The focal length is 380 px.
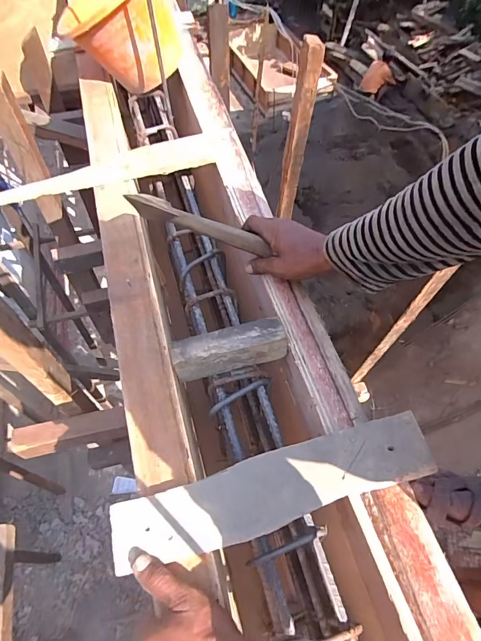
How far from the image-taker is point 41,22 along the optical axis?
143.4 centimetres

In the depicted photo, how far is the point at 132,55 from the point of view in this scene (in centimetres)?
76.3

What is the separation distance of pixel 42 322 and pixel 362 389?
6.419ft

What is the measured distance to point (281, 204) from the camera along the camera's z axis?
1.29 meters

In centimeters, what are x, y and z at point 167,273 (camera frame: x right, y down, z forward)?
(-16.4, -9.7, 84.3)

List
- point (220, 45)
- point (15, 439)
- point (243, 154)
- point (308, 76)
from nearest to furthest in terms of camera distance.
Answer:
point (243, 154), point (15, 439), point (308, 76), point (220, 45)

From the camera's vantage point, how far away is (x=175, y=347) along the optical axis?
478 mm

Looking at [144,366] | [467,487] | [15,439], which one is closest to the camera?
[144,366]

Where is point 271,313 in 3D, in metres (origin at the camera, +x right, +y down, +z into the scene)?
(0.046, -0.007, 0.602)

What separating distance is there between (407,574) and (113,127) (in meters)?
0.85

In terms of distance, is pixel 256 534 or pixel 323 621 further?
pixel 323 621

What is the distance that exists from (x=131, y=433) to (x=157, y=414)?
3.7 centimetres

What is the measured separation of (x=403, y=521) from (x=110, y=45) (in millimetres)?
916

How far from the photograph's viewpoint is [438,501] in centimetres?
55.4

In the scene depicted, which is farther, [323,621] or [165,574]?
[323,621]

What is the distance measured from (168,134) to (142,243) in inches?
12.91

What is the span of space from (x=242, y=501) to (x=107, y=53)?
33.24 inches

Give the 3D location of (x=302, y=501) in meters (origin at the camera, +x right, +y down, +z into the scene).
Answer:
(0.064, 0.190, 0.383)

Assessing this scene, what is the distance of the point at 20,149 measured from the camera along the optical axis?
882mm

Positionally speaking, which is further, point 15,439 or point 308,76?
point 308,76

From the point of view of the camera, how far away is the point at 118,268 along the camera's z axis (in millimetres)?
567

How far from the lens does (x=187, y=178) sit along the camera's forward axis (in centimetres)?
74.2

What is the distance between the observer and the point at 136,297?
54.0 centimetres
